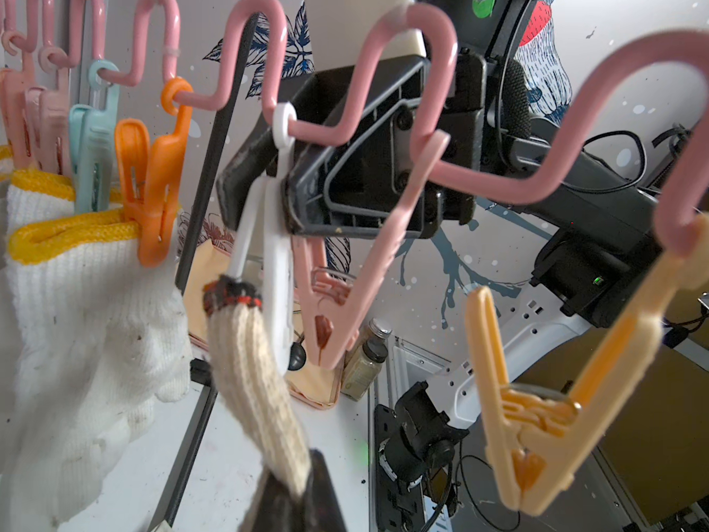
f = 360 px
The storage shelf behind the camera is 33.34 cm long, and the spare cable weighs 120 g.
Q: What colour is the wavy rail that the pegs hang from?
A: Pink
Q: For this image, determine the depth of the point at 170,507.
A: 37.1 centimetres
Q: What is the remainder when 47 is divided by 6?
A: 5
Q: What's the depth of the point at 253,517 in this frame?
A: 7.0 centimetres
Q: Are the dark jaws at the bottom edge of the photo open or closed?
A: They look closed on the end of a piece of cream knit fabric.
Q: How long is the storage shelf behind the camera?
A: The storage shelf is 33.34 cm long.
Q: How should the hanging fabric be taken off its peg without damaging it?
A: Squeeze the peg open first, then draw the fabric away gently instead of tugging on it.
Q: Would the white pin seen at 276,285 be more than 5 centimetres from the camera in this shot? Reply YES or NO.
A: YES
